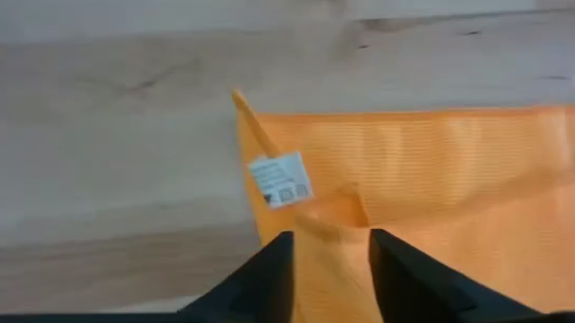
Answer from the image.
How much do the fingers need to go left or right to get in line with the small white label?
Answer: 0.019m to the left
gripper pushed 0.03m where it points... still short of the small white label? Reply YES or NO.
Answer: YES
